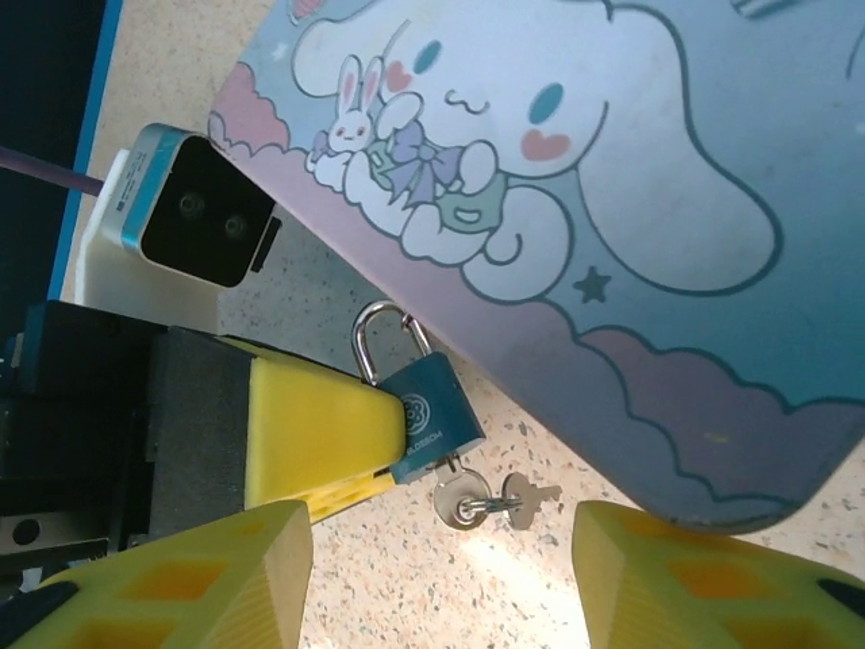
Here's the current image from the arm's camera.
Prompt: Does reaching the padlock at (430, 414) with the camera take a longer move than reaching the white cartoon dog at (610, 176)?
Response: yes

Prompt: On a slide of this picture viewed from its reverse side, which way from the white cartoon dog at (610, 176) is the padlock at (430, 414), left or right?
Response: right

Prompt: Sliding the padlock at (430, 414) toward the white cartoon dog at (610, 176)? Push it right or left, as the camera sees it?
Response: right

